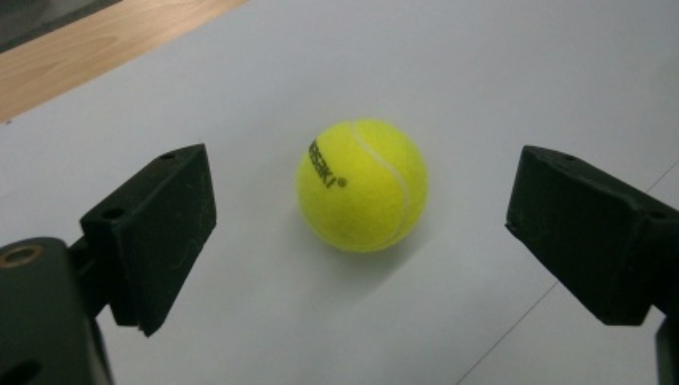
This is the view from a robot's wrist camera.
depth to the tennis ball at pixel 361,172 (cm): 15
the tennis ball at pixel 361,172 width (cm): 6
